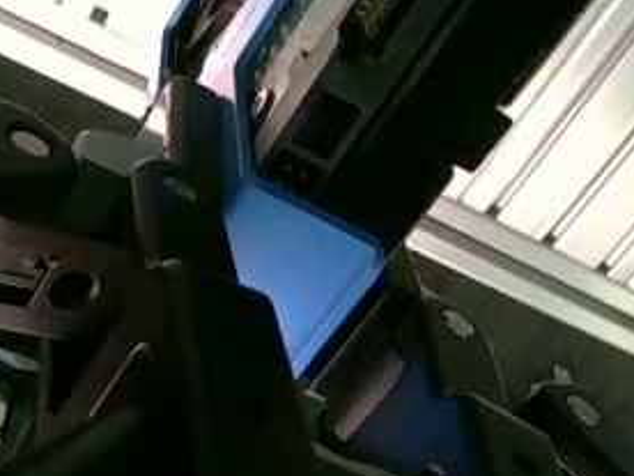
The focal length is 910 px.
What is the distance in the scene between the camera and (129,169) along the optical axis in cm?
12.0

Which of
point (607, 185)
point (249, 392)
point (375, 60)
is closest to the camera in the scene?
point (249, 392)

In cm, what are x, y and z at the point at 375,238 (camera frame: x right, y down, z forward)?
(0.8, 0.0, 13.7)

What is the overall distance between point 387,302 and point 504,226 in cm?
39.9

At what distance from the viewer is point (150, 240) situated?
0.337 ft

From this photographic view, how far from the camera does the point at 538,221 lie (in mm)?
527

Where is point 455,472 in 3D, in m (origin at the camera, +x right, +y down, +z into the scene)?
(0.015, 0.025, 0.101)

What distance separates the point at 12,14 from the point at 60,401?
37.6 cm

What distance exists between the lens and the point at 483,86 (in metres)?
0.126

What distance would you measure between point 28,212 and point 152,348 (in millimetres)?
24

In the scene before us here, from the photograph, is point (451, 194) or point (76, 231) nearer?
point (76, 231)

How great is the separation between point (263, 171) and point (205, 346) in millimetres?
49

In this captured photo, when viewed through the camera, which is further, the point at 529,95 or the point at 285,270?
the point at 529,95

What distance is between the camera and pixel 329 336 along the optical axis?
14.0 centimetres

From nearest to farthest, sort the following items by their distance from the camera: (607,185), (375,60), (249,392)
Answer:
(249,392), (375,60), (607,185)

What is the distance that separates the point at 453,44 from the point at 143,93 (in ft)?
1.176

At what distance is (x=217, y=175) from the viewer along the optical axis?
0.431ft

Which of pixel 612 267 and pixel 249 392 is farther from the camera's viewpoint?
pixel 612 267

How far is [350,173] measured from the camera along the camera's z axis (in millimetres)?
132

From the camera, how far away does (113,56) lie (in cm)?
45.1

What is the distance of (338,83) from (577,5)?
3.2cm

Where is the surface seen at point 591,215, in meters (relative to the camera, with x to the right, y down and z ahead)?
(0.151, -0.013, 0.528)

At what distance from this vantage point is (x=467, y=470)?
99mm
